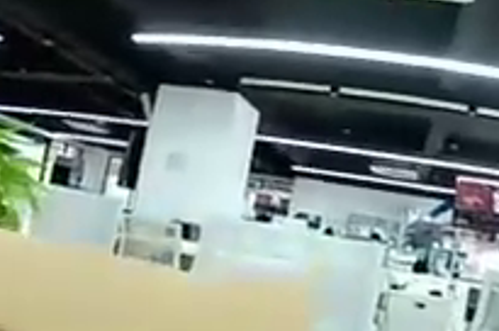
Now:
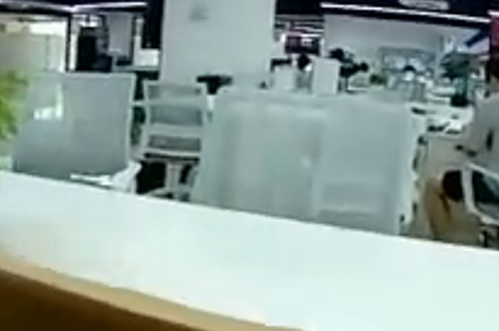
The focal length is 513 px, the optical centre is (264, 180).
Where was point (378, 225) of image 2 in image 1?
out of view
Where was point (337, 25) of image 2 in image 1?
[306, 189]
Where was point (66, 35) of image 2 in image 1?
[42, 161]
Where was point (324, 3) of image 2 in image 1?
[296, 166]
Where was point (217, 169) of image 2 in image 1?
hidden
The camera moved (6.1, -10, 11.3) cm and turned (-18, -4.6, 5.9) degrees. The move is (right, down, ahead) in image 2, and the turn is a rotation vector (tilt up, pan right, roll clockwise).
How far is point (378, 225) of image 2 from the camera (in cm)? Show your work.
Match in image 1: out of view, so can't triangulate
Depth ≈ 104.1 cm
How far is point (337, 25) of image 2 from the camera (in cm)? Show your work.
Match in image 1: (306, 189)
Lens distortion: too large to triangulate
Depth ≈ 475.3 cm
